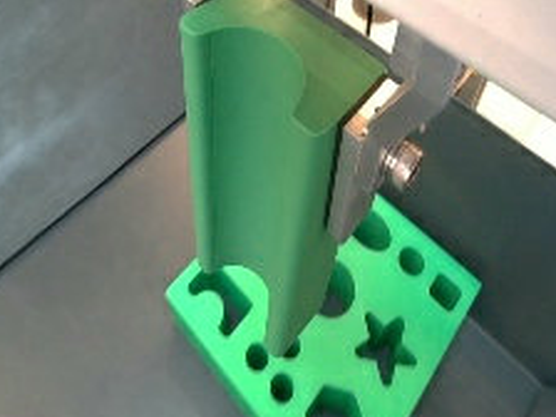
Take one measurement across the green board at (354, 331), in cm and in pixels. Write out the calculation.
Physical span ≈ 24.4 cm
Edges: (246, 412), (452, 260)
Span in the image = √((452 − 246)² + (412 − 260)²) = 256 px
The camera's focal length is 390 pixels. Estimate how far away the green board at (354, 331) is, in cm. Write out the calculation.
Depth = focal length × physical span / span in the image = 390 × 24.4 / 256 = 37.2 cm
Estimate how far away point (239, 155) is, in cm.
15.3
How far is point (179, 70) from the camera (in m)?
0.581
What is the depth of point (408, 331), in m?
0.376
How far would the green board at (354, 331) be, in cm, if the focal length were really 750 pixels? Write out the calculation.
Depth = focal length × physical span / span in the image = 750 × 24.4 / 256 = 71.5 cm
